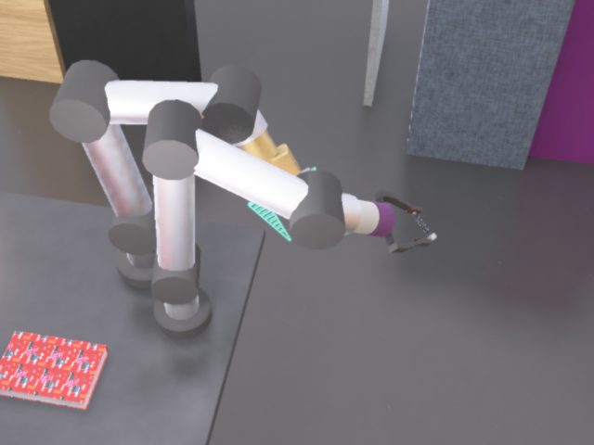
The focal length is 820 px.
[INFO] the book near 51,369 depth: 1.61 m.
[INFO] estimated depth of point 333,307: 2.76 m.
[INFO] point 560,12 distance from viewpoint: 2.67 m.
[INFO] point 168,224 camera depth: 1.46 m.
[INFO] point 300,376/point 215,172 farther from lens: Point 300,376.
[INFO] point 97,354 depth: 1.64 m.
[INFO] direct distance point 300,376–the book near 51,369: 1.11 m.
